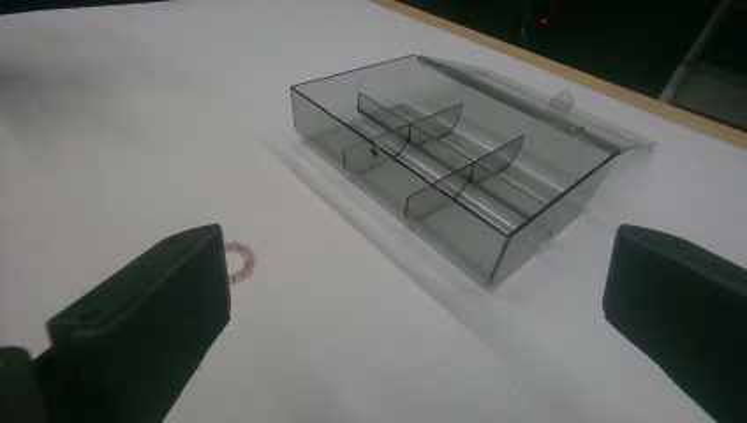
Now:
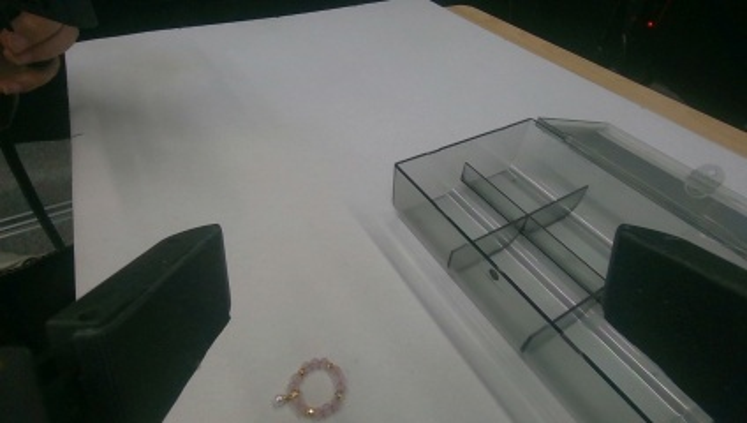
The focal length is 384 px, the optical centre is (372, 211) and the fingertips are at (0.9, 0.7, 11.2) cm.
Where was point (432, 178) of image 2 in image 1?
[330, 106]
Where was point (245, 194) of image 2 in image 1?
[158, 137]
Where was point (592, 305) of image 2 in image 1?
[472, 189]
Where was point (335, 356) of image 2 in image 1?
[244, 239]
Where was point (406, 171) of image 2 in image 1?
[302, 92]
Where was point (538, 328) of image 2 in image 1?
[416, 190]
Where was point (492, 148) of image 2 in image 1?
[383, 82]
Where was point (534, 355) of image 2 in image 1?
[421, 224]
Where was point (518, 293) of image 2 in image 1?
[401, 166]
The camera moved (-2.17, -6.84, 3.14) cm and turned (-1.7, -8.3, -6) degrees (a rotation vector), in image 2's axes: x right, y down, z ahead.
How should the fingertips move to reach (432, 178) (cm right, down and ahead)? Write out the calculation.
Match in image 1: (330, 106)
Lens distortion: small
With the camera's turn undone = (330, 106) rotated by (1.7, 8.3, 6) degrees = (397, 93)
Parallax in y = 93 - 178 = -85 px
Pixels from centre = 93 - 211 = -118 px
Depth = (focal length × move down - pixels from centre × move ahead) / parallax = (384 × (-6.84) - (-118) × 3.14) / (-85) = (-2626.56 - (-370.52)) / (-85) = -2256.04 / (-85) = 26.5 cm
Right of the camera = (x - centre x) × depth / focal length = (432 - 372) × 26.5 / 384 = 4.1 cm
Down from the camera = (y - centre y) × depth / focal length = (178 - 211) × 26.5 / 384 = -2.3 cm
Offset = (right, down, depth) - fingertips = (4.1, -2.3, 26.5) - (0.9, 0.7, 11.2) = (3.2, -3.0, 15.3) cm
Would closing now pinch that exact spot? no
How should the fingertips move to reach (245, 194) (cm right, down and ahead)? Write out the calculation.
Match in image 1: (158, 137)
Lens distortion: small
With the camera's turn undone = (158, 137) rotated by (1.7, 8.3, 6) degrees = (233, 112)
Parallax in y = 112 - 194 = -82 px
Pixels from centre = 112 - 211 = -99 px
Depth = (focal length × move down - pixels from centre × move ahead) / parallax = (384 × (-6.84) - (-99) × 3.14) / (-82) = (-2626.56 - (-310.86)) / (-82) = -2315.7 / (-82) = 28.2 cm
Right of the camera = (x - centre x) × depth / focal length = (245 - 372) × 28.2 / 384 = -9.3 cm
Down from the camera = (y - centre y) × depth / focal length = (194 - 211) × 28.2 / 384 = -1.2 cm
Offset = (right, down, depth) - fingertips = (-9.3, -1.2, 28.2) - (0.9, 0.7, 11.2) = (-10.2, -1.9, 17.0) cm
Would closing now pinch that exact spot? no
